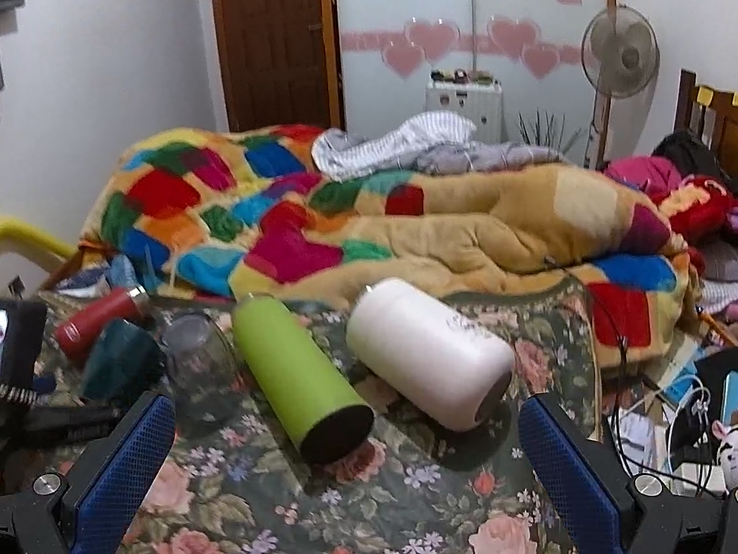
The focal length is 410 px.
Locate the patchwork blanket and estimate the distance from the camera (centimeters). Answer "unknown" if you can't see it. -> (x=356, y=223), 79.0 cm
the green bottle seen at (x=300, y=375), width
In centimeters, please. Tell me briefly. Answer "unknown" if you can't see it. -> To grasp the green bottle seen at (x=300, y=375), the gripper must open about 6.2 cm.
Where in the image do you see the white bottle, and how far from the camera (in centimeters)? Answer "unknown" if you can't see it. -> (x=429, y=352), 30.0 cm
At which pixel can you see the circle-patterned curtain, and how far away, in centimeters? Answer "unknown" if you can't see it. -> unknown
